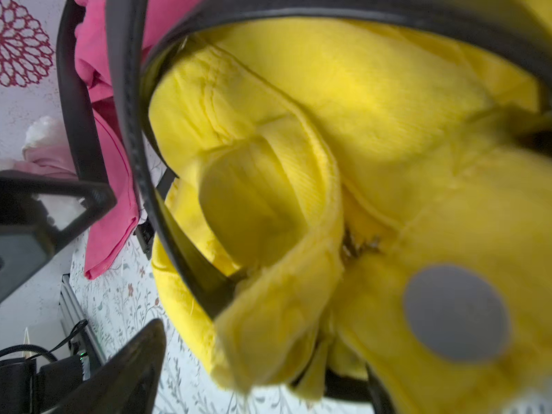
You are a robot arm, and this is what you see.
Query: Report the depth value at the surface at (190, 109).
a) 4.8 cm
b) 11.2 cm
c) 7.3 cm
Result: b) 11.2 cm
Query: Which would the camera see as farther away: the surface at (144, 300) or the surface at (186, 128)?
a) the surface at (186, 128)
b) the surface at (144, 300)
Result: b) the surface at (144, 300)
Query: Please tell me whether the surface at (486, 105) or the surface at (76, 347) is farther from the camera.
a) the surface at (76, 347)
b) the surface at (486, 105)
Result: a) the surface at (76, 347)
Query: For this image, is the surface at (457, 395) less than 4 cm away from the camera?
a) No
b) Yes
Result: a) No
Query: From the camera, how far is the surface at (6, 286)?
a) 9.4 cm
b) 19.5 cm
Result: a) 9.4 cm
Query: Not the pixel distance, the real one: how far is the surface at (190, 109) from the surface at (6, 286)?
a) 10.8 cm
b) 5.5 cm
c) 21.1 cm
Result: a) 10.8 cm
